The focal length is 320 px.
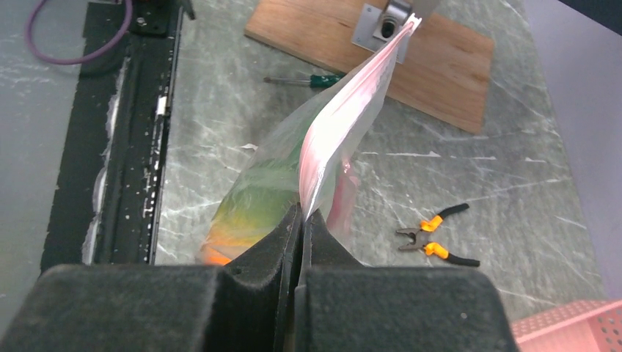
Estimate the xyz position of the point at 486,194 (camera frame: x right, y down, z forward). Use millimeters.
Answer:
(288, 34, 537)

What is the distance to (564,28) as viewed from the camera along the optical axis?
2.043 ft

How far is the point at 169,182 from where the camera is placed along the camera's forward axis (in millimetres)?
433

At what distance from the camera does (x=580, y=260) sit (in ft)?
1.76

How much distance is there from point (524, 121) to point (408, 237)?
34.8 centimetres

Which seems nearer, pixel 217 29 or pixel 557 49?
pixel 217 29

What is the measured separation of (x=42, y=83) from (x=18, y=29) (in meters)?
0.09

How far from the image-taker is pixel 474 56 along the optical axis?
0.61m

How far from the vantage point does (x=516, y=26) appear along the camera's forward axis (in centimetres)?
68.2

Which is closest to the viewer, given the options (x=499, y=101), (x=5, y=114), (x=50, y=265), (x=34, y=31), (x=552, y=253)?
(x=50, y=265)

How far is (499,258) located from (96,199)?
59.3 cm

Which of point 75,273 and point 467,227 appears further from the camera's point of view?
point 467,227

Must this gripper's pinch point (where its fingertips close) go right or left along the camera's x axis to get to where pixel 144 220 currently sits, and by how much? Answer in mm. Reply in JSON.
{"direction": "left", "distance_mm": 218}

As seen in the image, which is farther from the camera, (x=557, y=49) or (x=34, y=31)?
(x=557, y=49)

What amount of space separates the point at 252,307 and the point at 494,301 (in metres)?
0.03

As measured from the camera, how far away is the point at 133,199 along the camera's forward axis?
41.6cm

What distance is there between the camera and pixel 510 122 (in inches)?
23.47

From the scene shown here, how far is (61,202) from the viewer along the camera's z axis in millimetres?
394

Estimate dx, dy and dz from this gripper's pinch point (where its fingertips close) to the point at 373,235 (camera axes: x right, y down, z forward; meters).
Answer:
(0.090, 0.072, 0.323)

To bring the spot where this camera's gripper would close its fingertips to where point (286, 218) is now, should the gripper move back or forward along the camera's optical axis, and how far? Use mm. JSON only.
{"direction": "back", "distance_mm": 24}

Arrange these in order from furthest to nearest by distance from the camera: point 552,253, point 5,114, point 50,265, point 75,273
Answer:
point 552,253, point 5,114, point 50,265, point 75,273

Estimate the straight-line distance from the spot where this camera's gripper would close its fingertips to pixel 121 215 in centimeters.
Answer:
35.8

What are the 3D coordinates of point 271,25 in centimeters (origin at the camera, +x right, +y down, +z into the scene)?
(-7.6, -25.1, 53.3)

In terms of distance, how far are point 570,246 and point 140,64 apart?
760mm

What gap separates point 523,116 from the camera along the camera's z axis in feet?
1.99

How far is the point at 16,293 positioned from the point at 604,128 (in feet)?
2.90

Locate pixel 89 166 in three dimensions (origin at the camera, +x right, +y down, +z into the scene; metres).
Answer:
(-0.298, -0.011, 0.413)
